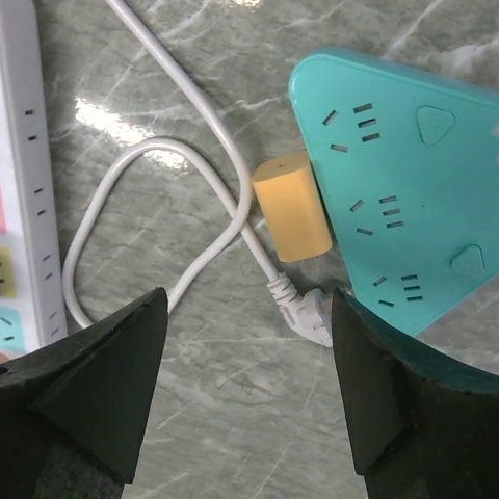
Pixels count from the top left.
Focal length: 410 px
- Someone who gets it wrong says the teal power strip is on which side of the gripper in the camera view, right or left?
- Left.
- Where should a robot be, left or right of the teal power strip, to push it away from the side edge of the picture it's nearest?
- Right.
